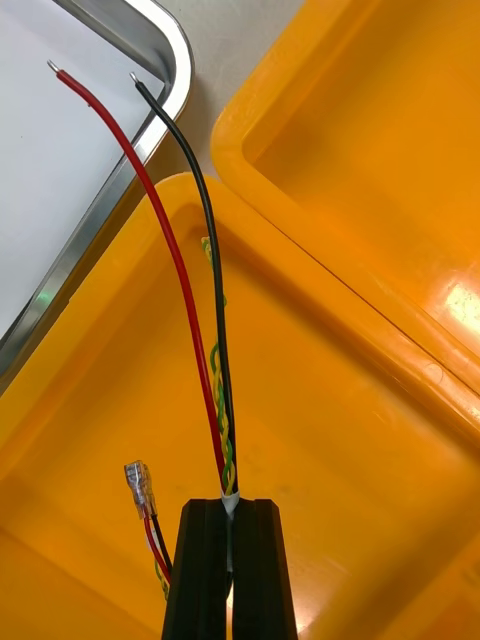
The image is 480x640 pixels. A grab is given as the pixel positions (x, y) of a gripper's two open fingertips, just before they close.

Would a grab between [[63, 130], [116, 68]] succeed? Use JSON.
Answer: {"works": true}

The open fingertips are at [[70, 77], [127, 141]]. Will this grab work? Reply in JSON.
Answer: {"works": false, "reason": "slips"}

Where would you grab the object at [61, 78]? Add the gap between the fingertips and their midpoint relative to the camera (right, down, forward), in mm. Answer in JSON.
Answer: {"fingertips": [[72, 114], [101, 79]], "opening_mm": 28, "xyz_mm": [-88, -136, 239]}

